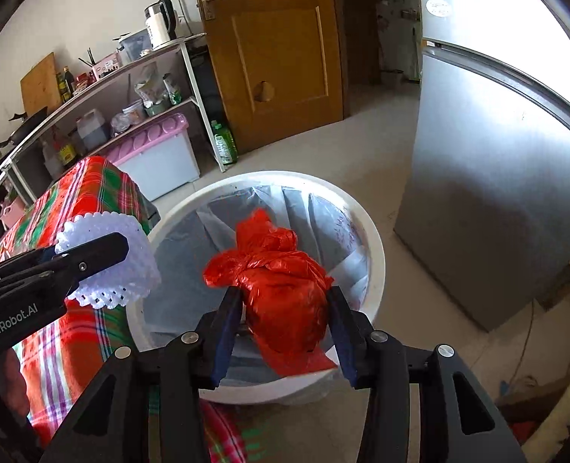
Input: what depth is the surface at 181,205 at
[centimeters] A rough figure will do. Return JSON.
Output: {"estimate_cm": 26}
Input: Tell me how far into the scene the surface at 319,159 sits, measured from the camera. [centimeters] A rough figure will do. Return JSON.
Output: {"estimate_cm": 114}
Input: Estimate the true distance between the surface at 432,295 and the surface at 281,116. [centimeters] A rough figure will do. Return JSON.
Output: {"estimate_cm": 116}
Input: Who is nearer to the camera, the surface at 327,411 or the surface at 281,116? Return JSON.
Output: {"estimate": "surface at 327,411"}
